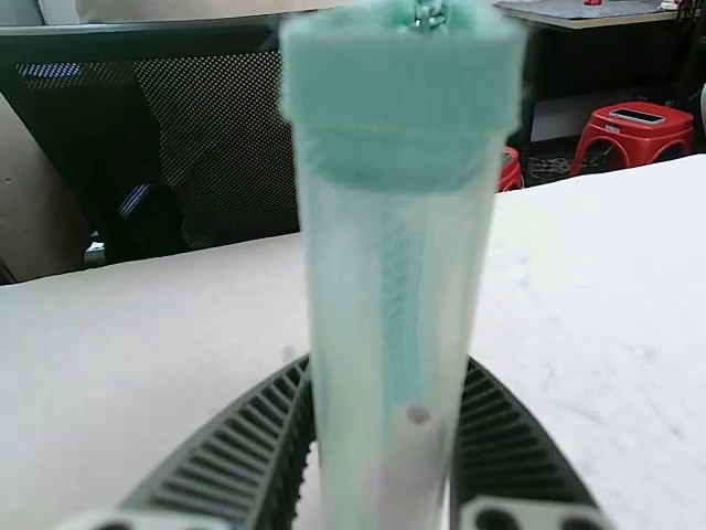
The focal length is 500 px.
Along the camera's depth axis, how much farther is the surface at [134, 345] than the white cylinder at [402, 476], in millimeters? 244
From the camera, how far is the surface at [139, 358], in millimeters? 341
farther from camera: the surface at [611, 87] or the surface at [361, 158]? surface at [611, 87]
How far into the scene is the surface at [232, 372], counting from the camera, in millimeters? 317
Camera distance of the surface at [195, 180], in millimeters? 614
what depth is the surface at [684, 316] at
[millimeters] 355
